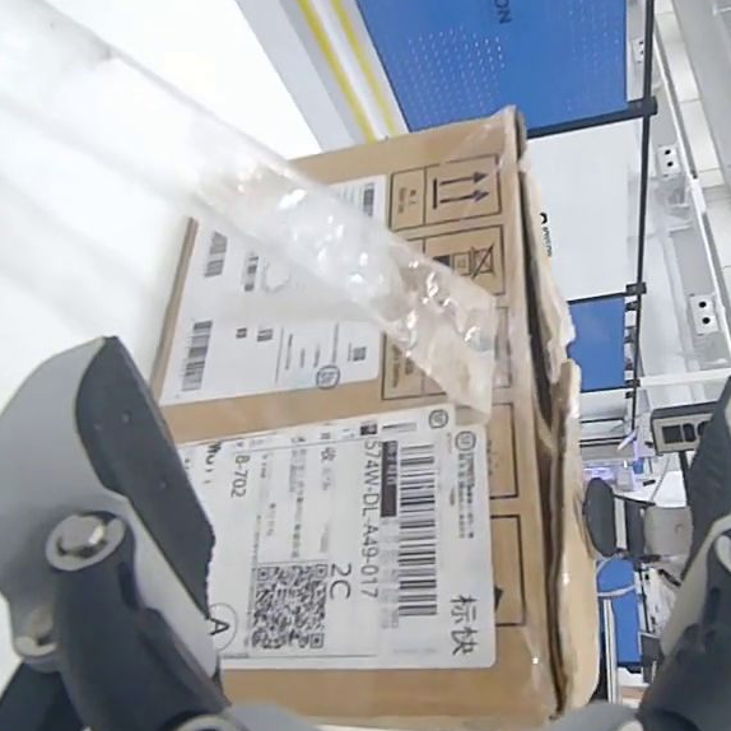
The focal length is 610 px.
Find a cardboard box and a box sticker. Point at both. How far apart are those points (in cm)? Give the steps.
Cardboard box: at (404, 569), depth ~ 20.4 cm
Box sticker: at (353, 532), depth ~ 21.5 cm
Gap in the image plane ~ 2.1 cm
Depth gap = 21.5 - 20.4 = 1.1 cm
Straight-line distance = sqrt(gap in the image plane**2 + depth gap**2) = sqrt(2.1**2 + 1.1**2) = 2.4 cm
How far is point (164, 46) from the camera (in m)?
0.30
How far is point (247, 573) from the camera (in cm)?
22.2
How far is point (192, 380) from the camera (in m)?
0.26
